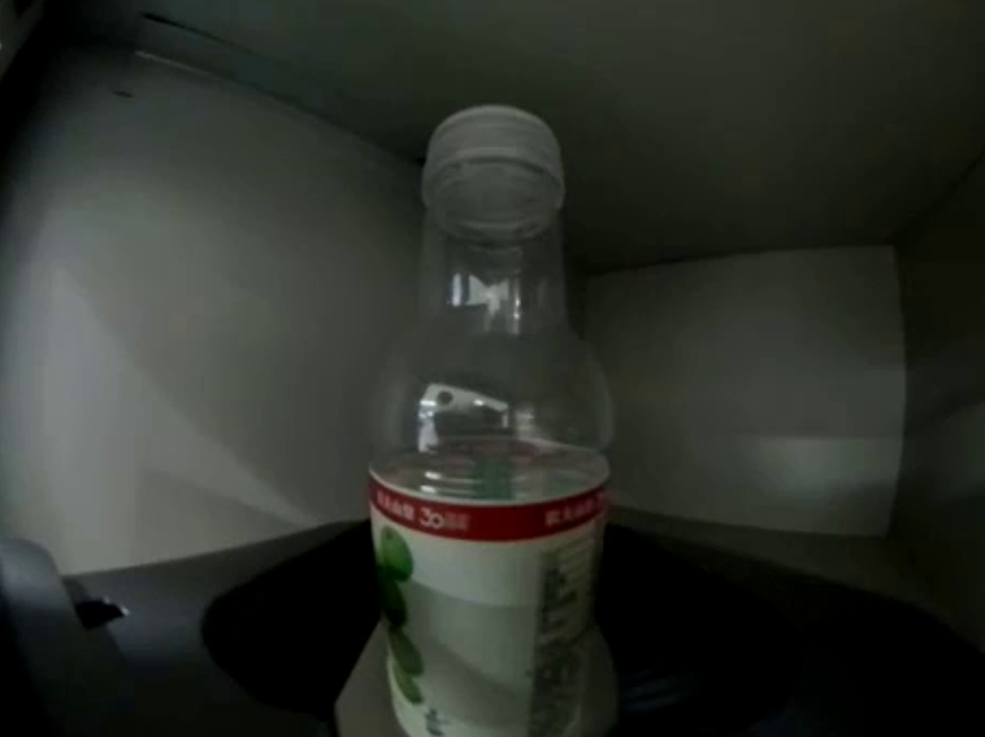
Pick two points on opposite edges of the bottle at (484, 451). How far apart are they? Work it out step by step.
True span ≈ 5.2 cm
Opposite edges: (374, 447), (602, 456)
Span in the image = sqrt((602 - 374)^2 + (456 - 447)^2) = 228 px
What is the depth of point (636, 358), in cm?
30.2
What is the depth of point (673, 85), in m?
0.09
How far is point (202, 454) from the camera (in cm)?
8.0
